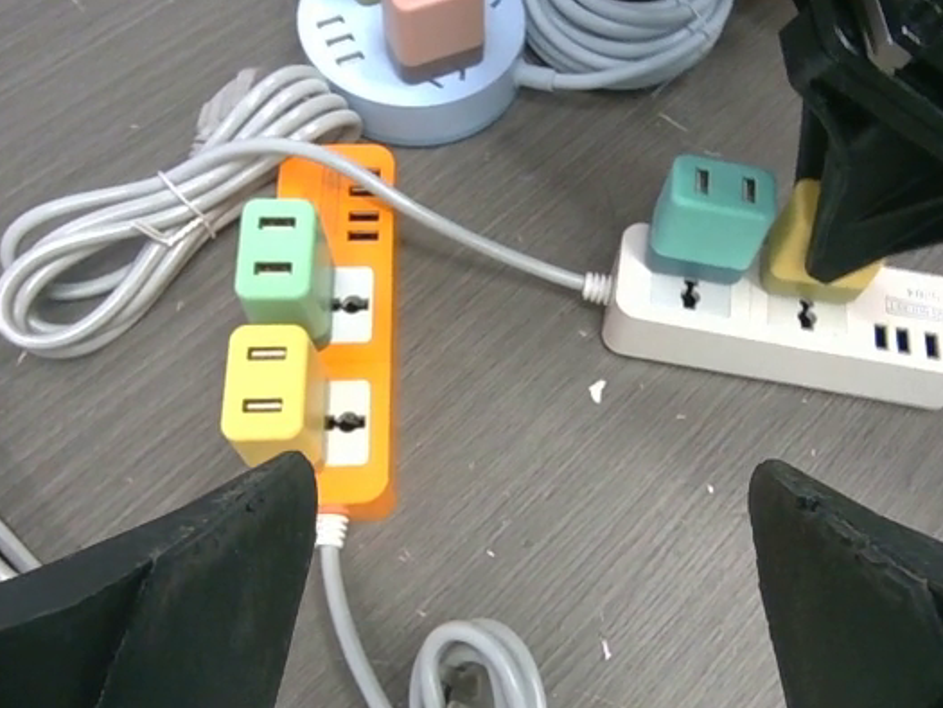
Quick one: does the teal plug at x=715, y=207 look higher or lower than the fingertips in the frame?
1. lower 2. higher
2

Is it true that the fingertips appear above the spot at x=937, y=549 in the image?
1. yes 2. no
1

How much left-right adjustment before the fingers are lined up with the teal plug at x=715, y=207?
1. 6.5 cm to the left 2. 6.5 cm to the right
2

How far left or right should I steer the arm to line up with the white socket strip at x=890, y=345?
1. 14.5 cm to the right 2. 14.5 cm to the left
1

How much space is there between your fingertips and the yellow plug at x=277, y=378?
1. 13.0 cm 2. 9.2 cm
1

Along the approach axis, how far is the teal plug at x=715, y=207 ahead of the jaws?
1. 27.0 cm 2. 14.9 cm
2

